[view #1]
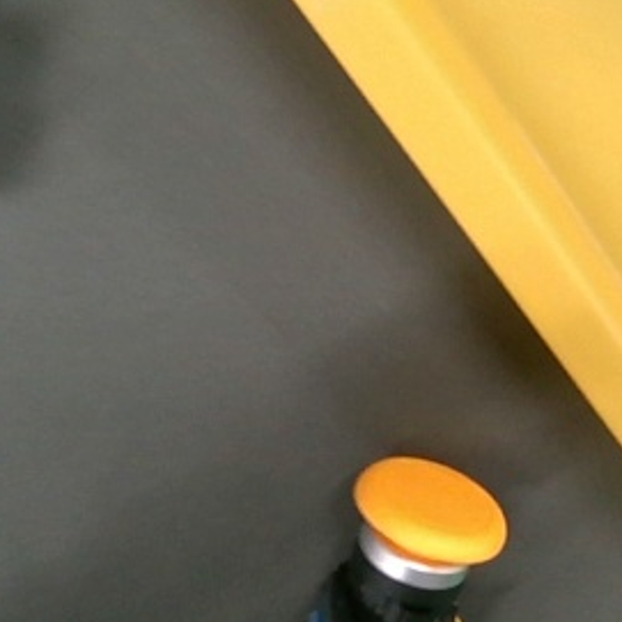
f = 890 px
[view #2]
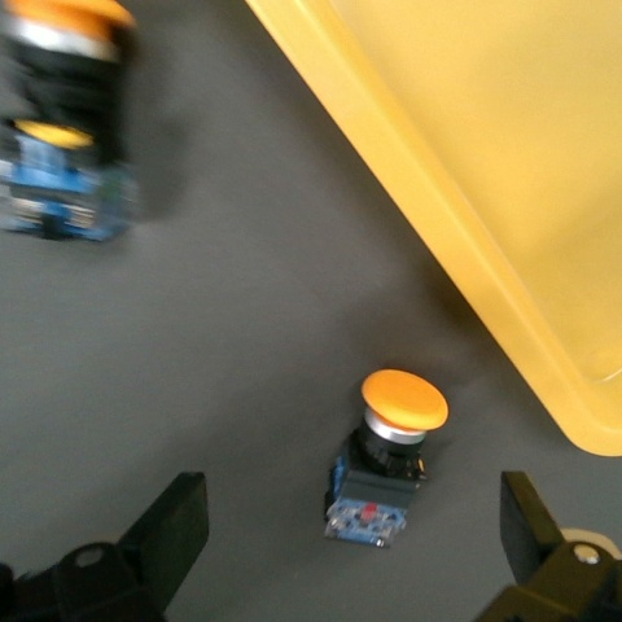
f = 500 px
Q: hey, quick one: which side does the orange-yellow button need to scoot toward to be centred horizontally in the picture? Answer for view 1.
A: Left.
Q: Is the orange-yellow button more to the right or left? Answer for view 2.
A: Right.
